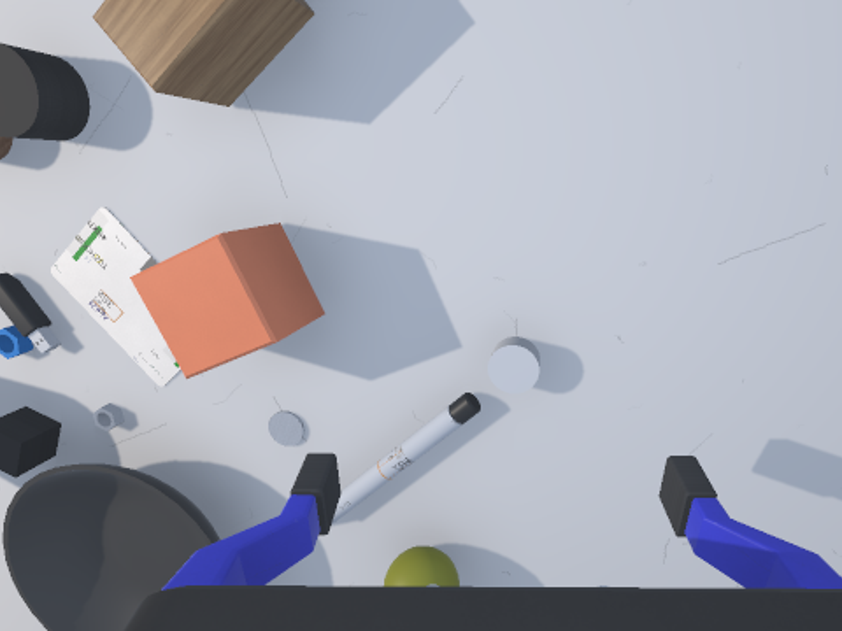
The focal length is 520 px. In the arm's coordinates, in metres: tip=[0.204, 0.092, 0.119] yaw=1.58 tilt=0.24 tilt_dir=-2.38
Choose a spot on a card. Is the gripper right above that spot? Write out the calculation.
Card: at (113, 293)
Going straight down, the gripper lands at: (521, 378)
Offset right in the picture ≈ -0.220 m
Offset up in the picture ≈ 0.028 m
Picture right, in the arm's axes = (cos(yaw), sin(yaw)) = (cos(1.58), sin(1.58)) = (-0.009, 1.000)
Picture up, in the arm's axes = (-sin(yaw), cos(yaw)) = (-1.000, -0.009)
Move = offset right · picture right + offset up · picture up = -0.220 · (-0.009, 1.000) + 0.028 · (-1.000, -0.009) = (-0.026, -0.220) m
Target = tip + move = (0.204, 0.092) + (-0.026, -0.220) = (0.178, -0.128) m
Length of the move = √((-0.026)² + (-0.220)²) = 0.222 m
Lined up (within 0.02 m)? 0.222 ≥ 0.02, so no
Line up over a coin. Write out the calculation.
Coin: at (286, 428)
Going straight down, the gripper lands at: (521, 378)
Offset right in the picture ≈ -0.126 m
Offset up in the picture ≈ -0.043 m
Picture right, in the arm's axes = (cos(yaw), sin(yaw)) = (cos(1.58), sin(1.58)) = (-0.009, 1.000)
Picture up, in the arm's axes = (-sin(yaw), cos(yaw)) = (-1.000, -0.009)
Move = offset right · picture right + offset up · picture up = -0.126 · (-0.009, 1.000) + (-0.043) · (-1.000, -0.009) = (0.044, -0.126) m
Target = tip + move = (0.204, 0.092) + (0.044, -0.126) = (0.248, -0.034) m
Length of the move = √(0.044² + (-0.126)²) = 0.133 m
Lined up to begin with (within 0.02 m)? 0.133 ≥ 0.02, so no
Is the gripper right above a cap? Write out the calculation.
Cap: at (514, 365)
Going straight down, the gripper lands at: (521, 378)
Offset right in the picture ≈ -0.003 m
Offset up in the picture ≈ 0.007 m
Picture right, in the arm's axes = (cos(yaw), sin(yaw)) = (cos(1.58), sin(1.58)) = (-0.009, 1.000)
Picture up, in the arm's axes = (-sin(yaw), cos(yaw)) = (-1.000, -0.009)
Move = offset right · picture right + offset up · picture up = -0.003 · (-0.009, 1.000) + 0.007 · (-1.000, -0.009) = (-0.007, -0.003) m
Target = tip + move = (0.204, 0.092) + (-0.007, -0.003) = (0.197, 0.089) m
Length of the move = √((-0.007)² + (-0.003)²) = 0.008 m
Lined up (within 0.02 m)? 0.008 < 0.02, so yes
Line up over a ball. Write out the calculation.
Ball: at (421, 568)
Going straight down, the gripper lands at: (521, 378)
Offset right in the picture ≈ -0.045 m
Offset up in the picture ≈ -0.100 m
Picture right, in the arm's axes = (cos(yaw), sin(yaw)) = (cos(1.58), sin(1.58)) = (-0.009, 1.000)
Picture up, in the arm's axes = (-sin(yaw), cos(yaw)) = (-1.000, -0.009)
Move = offset right · picture right + offset up · picture up = -0.045 · (-0.009, 1.000) + (-0.100) · (-1.000, -0.009) = (0.100, -0.044) m
Target = tip + move = (0.204, 0.092) + (0.100, -0.044) = (0.304, 0.048) m
Length of the move = √(0.100² + (-0.044)²) = 0.109 m
Lined up to begin with (within 0.02 m)? 0.109 ≥ 0.02, so no
